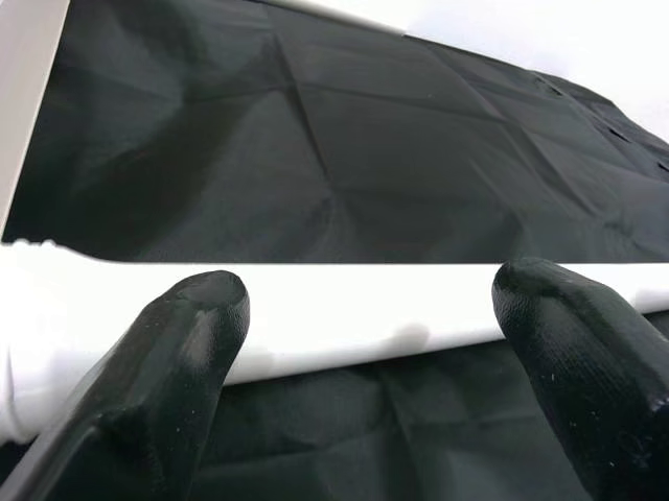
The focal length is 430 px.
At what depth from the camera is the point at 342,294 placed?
159mm

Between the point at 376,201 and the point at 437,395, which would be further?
the point at 376,201

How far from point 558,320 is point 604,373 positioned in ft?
0.041

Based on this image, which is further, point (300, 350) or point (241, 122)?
point (241, 122)

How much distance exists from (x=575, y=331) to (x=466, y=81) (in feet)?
1.724

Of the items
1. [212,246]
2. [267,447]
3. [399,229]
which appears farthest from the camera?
[399,229]

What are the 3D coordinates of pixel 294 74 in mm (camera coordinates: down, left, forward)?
(-154, 41, 370)

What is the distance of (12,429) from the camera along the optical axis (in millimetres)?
95

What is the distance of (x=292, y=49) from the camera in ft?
1.330

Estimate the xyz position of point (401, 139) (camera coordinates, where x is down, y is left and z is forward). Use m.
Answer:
(-0.093, -0.051, 0.356)

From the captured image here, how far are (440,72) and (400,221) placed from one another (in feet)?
1.058

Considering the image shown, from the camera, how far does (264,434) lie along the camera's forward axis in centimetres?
14.5

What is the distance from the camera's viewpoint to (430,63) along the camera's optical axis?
0.527 meters

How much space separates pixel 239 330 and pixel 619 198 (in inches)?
18.61

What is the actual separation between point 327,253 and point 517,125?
358 mm

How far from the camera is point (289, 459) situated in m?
0.142

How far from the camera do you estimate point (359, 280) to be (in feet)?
0.550

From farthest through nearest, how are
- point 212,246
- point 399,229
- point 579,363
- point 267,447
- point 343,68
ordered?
point 343,68 > point 399,229 > point 212,246 > point 267,447 > point 579,363

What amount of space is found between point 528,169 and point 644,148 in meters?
0.349

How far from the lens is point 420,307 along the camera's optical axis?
0.548ft

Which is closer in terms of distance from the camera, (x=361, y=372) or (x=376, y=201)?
(x=361, y=372)

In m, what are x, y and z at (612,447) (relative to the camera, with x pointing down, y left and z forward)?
(0.030, -0.041, 0.064)

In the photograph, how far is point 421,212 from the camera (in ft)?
0.960
